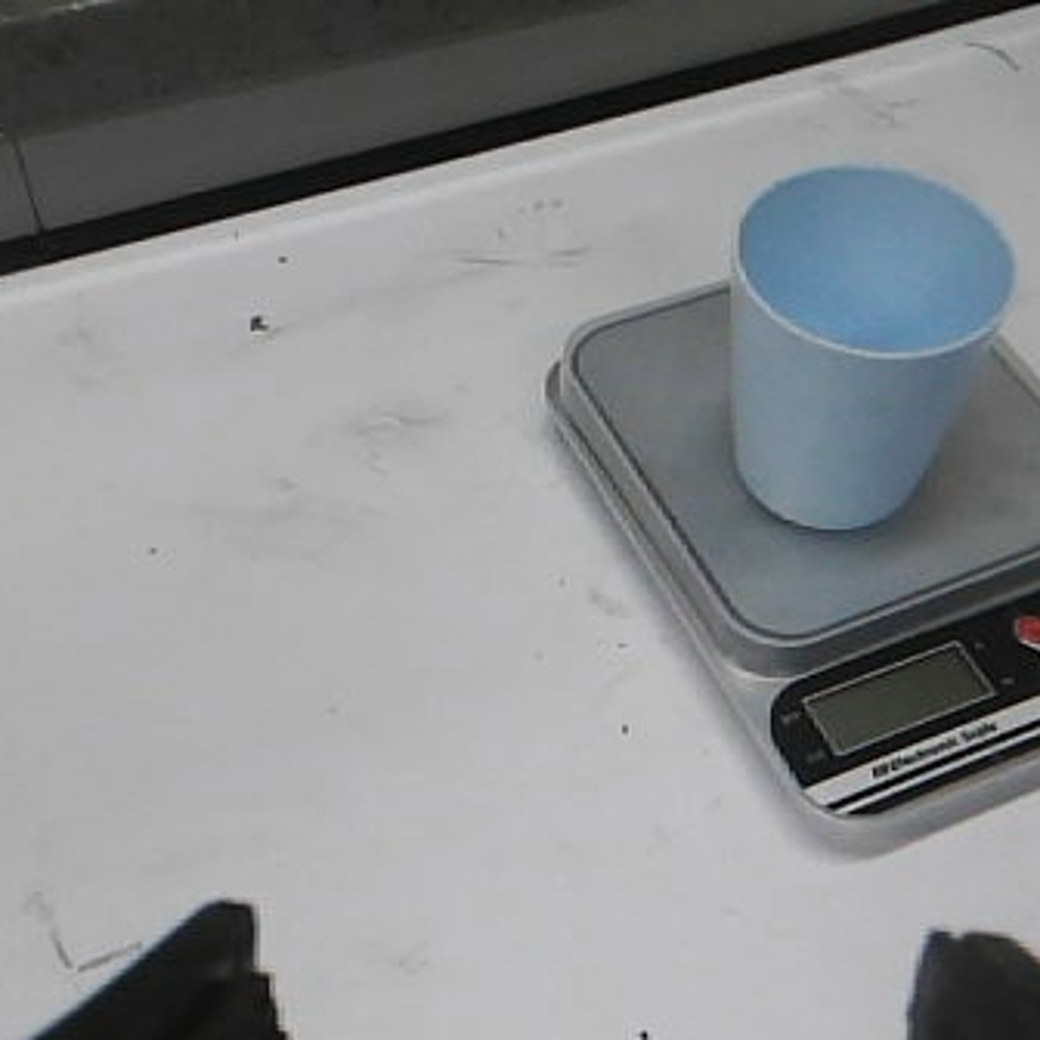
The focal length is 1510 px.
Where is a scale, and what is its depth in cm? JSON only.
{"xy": [927, 663], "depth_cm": 44.7}
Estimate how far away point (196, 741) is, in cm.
44.4
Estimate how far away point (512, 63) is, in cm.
59.8
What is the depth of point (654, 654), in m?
0.471
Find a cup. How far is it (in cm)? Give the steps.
Location: (874, 277)
Opposite edges: (872, 168), (872, 521)
Size in the image = 521 - 168 = 353 px
Actual size ≈ 9.9 cm
Distance = focal length × actual size / size in the image = 1510 × 9.9 / 353 = 42.3 cm
